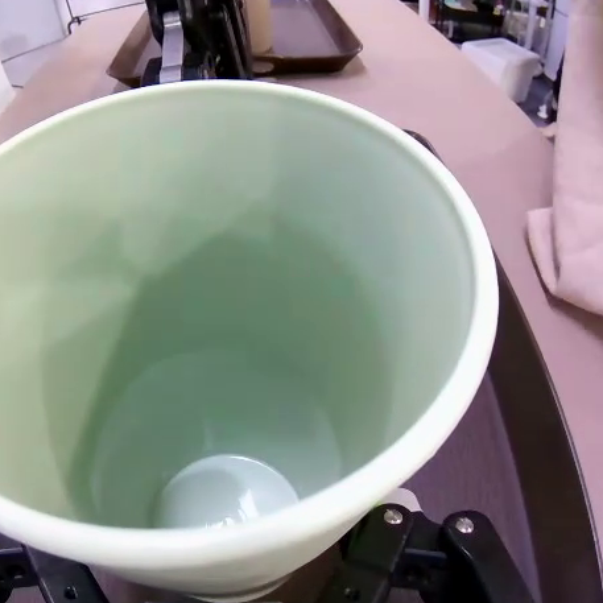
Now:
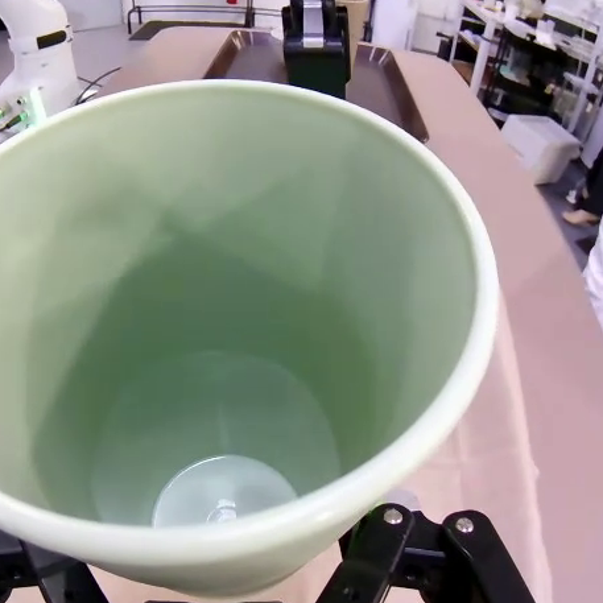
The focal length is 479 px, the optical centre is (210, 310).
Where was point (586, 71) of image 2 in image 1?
out of view
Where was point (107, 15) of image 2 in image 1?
[48, 31]
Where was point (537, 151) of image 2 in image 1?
[498, 72]
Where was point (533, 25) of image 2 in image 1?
out of view
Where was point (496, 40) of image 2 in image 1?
out of view
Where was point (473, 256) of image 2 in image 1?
on the gripper
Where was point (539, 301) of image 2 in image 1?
[514, 179]
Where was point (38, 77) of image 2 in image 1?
out of view
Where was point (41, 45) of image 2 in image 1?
out of view
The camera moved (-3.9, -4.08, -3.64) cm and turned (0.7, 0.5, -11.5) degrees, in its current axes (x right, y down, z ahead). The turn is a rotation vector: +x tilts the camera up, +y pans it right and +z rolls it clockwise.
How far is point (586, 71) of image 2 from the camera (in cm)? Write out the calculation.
Same point in image 1: out of view, so can't triangulate
Depth by eye ~ 201.5 cm
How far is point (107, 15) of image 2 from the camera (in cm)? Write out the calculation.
Same point in image 1: (48, 31)
Lens distortion: too large to triangulate
Depth by eye ~ 369.7 cm
